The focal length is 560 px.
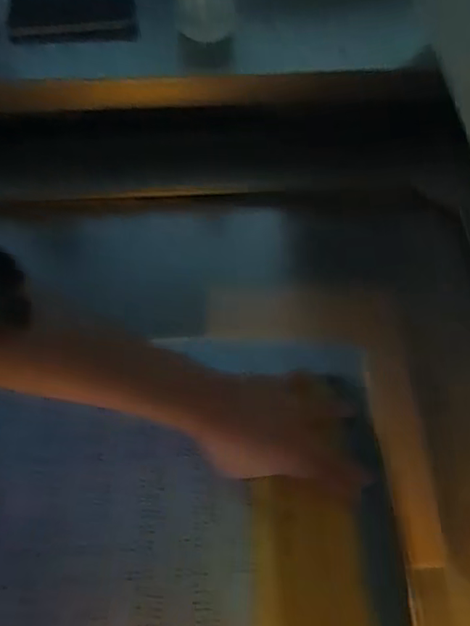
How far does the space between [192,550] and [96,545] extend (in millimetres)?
88

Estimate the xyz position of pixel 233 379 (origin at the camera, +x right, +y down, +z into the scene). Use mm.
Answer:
(-1, 56, 472)

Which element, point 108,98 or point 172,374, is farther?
point 108,98

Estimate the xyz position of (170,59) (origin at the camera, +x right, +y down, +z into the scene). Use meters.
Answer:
(-0.079, -0.313, 0.675)

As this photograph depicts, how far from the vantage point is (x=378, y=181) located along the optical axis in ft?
2.339

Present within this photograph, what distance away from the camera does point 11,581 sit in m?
0.502

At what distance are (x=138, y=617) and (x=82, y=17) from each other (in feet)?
2.203

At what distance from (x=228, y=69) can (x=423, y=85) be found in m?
0.237

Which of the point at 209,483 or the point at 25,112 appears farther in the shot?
the point at 25,112

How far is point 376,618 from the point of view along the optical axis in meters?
0.470

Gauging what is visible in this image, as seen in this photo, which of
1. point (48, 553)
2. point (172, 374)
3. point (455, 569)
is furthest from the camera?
point (455, 569)

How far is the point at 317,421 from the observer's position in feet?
1.665

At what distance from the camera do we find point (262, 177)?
0.771m

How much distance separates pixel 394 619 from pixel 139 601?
0.218 metres

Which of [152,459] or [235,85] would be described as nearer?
[152,459]

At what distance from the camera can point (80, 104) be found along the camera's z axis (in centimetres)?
67.0

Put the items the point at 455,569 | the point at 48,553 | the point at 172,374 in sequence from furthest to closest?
the point at 455,569 → the point at 48,553 → the point at 172,374

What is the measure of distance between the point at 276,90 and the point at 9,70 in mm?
329

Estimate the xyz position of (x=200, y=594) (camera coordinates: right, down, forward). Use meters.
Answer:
(-0.030, 0.244, 0.495)

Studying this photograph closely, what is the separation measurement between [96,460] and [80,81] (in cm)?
43.1

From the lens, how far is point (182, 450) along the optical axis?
54.4 cm

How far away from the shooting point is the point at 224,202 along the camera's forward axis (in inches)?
27.77

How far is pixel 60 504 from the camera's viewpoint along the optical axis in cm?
53.3
